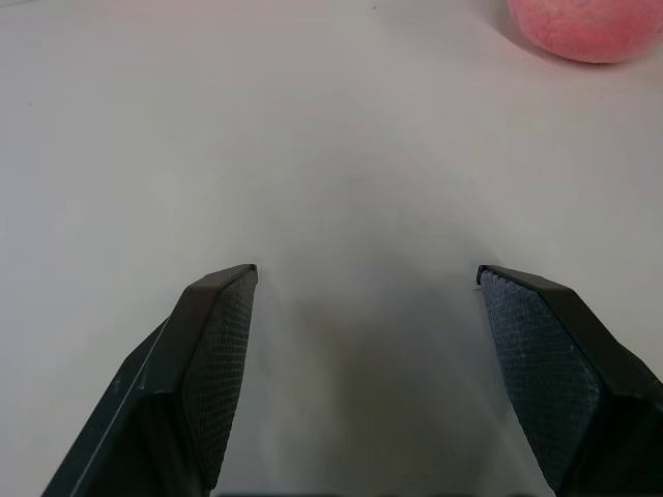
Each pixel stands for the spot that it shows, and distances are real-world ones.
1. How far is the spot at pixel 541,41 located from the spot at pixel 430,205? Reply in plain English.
It comes to 90 mm.
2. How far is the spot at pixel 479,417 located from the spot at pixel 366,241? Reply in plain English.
It comes to 53 mm.
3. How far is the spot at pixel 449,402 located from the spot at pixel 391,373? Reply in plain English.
It comes to 14 mm.
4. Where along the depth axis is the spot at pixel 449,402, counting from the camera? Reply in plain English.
The spot at pixel 449,402 sits about 92 mm away.
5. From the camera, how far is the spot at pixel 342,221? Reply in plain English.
The camera is 121 mm from the spot at pixel 342,221.
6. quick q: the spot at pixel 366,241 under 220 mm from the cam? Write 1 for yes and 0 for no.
1
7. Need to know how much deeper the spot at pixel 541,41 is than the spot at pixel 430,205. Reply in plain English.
Something like 35 mm.
